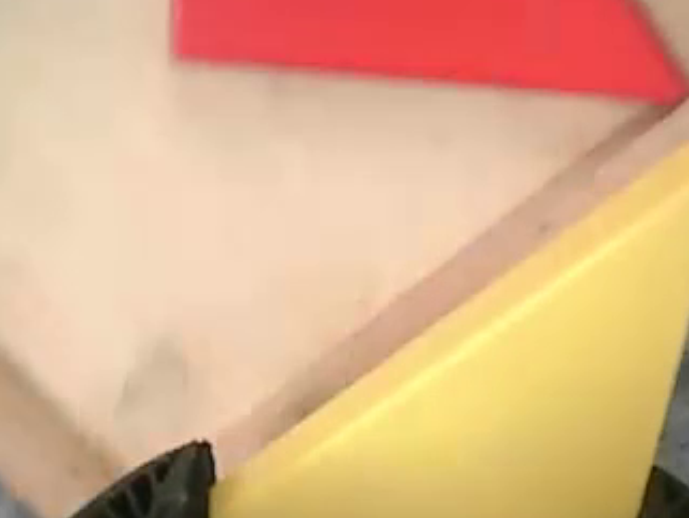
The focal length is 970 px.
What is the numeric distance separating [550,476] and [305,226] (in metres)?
0.059

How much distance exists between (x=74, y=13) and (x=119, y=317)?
4.6cm

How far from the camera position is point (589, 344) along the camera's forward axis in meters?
0.105

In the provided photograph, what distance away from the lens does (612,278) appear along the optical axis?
0.102 m

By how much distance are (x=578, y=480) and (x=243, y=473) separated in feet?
0.127

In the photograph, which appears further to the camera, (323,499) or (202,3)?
(202,3)

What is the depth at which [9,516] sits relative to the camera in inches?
6.50

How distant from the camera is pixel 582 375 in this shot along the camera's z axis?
4.17 inches

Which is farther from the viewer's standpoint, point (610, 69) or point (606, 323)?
point (610, 69)

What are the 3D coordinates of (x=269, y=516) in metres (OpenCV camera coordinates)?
(-0.009, 0.030, 0.112)

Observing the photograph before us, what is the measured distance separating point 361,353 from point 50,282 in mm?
51

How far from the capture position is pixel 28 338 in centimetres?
15.4

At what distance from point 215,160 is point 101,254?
0.92 inches

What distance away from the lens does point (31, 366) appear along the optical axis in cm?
15.5

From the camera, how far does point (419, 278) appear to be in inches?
6.13

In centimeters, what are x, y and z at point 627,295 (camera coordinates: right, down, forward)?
(2.9, 0.4, 10.3)

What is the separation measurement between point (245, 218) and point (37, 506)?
0.196 ft

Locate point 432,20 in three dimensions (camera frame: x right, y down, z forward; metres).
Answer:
(0.013, -0.034, 0.144)

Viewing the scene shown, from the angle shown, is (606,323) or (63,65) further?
(63,65)

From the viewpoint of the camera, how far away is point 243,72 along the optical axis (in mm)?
146

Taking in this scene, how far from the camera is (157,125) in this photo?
0.147 m
